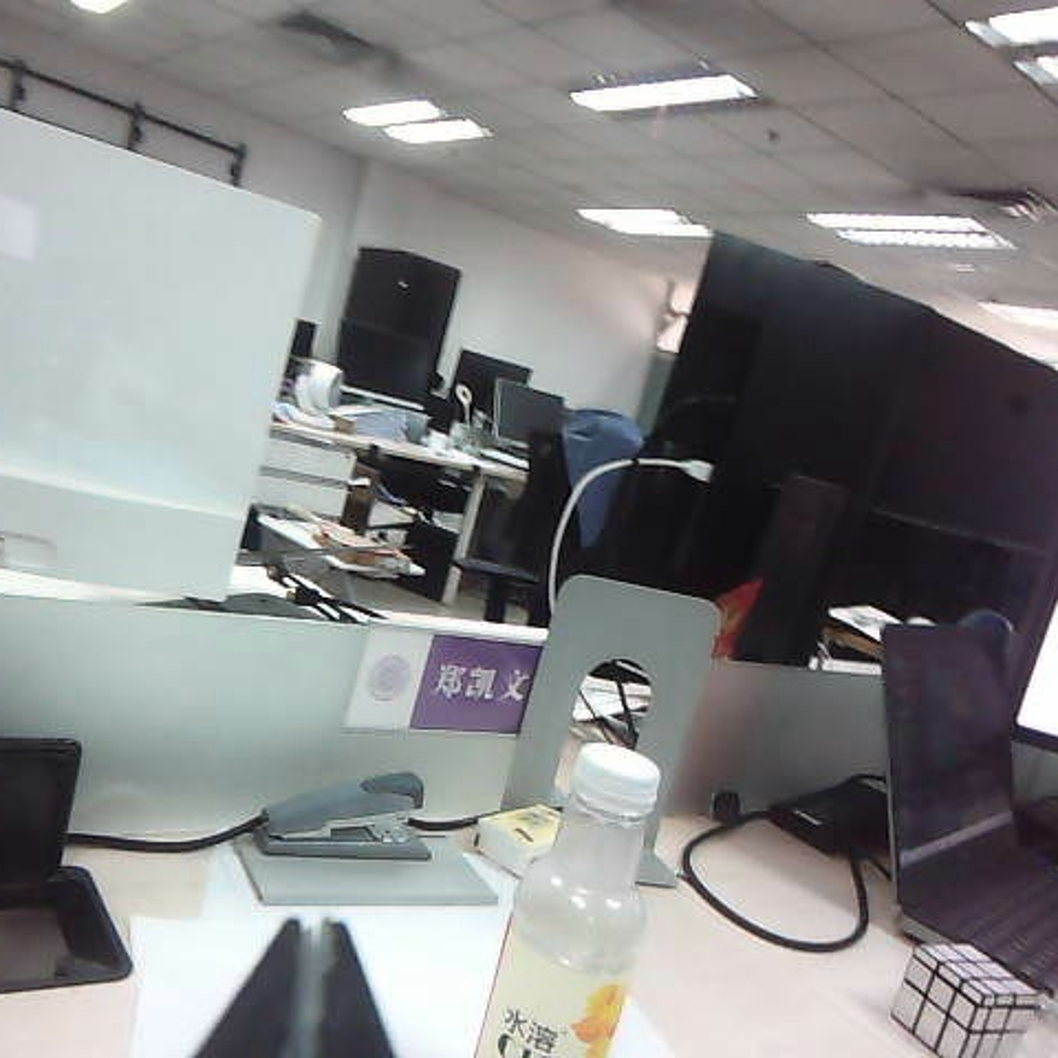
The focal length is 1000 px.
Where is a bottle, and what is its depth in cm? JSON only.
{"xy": [571, 946], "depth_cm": 46.8}
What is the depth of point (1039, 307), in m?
6.13
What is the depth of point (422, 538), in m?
4.40
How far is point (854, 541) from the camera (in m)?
1.18
